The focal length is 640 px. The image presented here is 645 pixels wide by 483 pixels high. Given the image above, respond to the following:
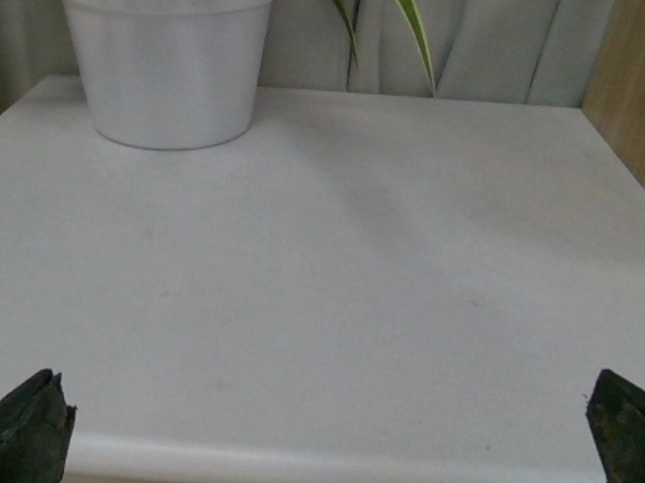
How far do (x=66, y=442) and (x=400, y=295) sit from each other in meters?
0.299

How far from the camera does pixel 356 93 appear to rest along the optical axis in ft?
2.218

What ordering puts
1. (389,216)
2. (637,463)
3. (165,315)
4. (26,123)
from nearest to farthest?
1. (637,463)
2. (165,315)
3. (389,216)
4. (26,123)

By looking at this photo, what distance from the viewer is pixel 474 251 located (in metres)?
0.436

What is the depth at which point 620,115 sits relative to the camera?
1.980ft

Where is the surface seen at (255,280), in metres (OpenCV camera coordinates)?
(-0.041, 0.024, 0.381)

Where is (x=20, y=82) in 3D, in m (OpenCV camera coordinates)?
(-0.323, -0.170, 0.661)

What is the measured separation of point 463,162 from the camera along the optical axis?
1.821 feet

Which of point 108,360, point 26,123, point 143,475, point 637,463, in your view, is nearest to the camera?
point 637,463

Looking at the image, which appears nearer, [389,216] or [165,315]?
[165,315]

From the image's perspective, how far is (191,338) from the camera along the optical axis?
0.330m

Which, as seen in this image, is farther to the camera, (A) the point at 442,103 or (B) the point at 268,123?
(A) the point at 442,103

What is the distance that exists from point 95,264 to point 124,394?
11.5 centimetres

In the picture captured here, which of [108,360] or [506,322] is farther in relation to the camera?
[506,322]

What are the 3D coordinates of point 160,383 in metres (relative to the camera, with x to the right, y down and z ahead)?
(-0.078, 0.068, 0.299)

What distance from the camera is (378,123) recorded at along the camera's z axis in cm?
60.8

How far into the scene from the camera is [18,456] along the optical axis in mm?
78

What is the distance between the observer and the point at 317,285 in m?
0.384

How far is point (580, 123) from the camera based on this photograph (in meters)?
0.664

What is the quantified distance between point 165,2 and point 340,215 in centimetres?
19.1

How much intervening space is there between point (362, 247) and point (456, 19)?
1.059 ft

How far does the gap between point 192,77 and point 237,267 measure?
7.05 inches

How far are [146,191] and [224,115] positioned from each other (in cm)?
10.5
